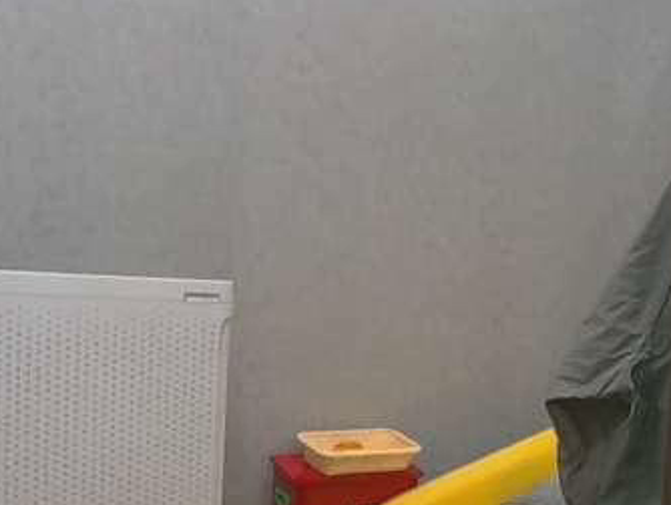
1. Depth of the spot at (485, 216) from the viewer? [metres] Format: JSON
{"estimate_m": 2.32}
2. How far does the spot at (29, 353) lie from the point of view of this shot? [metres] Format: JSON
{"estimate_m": 1.48}
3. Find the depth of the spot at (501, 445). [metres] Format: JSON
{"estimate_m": 2.35}
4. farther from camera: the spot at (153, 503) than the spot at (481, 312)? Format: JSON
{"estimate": false}
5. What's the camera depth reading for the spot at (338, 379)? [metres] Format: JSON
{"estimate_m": 2.15}
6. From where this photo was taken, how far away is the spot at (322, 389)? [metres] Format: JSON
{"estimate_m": 2.13}
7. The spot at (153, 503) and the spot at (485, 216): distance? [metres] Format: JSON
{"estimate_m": 1.26}
